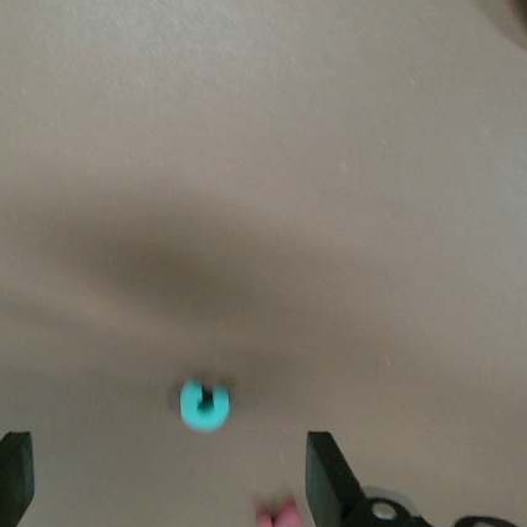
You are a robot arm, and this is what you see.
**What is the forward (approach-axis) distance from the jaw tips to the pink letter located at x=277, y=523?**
104 millimeters

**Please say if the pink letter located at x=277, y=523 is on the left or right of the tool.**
right

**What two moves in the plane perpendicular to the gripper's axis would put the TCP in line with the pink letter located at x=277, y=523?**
55 millimeters to the right, 99 millimeters down

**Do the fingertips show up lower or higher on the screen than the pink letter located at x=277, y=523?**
higher

